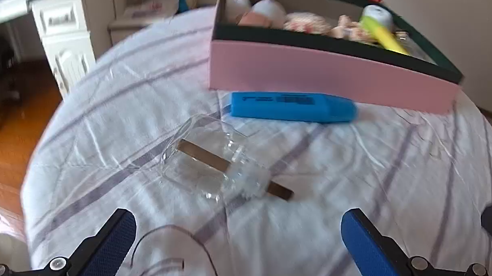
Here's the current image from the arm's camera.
[request] What is the distance between the camera and the blue highlighter @ <293, 107>?
[reply] About 17.9 cm.
[request] Does the blue highlighter @ <293, 107> measure less than 1 cm from side to side? True or false?
[reply] False.
[request] Between the yellow highlighter @ <387, 38> and the brown stick @ <219, 165>, which is further from where the shot was taken?
[reply] The yellow highlighter.
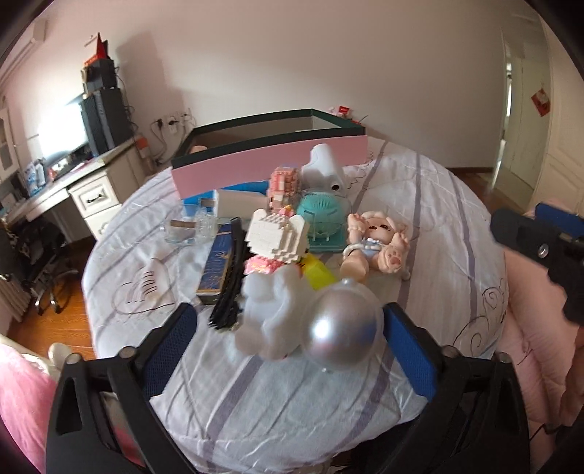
[request] What is the distance between the camera and the striped tabletop @ <438, 204>?
[reply] About 21.5 cm.
[request] Between the silver ball @ <343, 328> and the pink-sided box @ <270, 160>, which is further from where the shot was taken?
[reply] The pink-sided box.
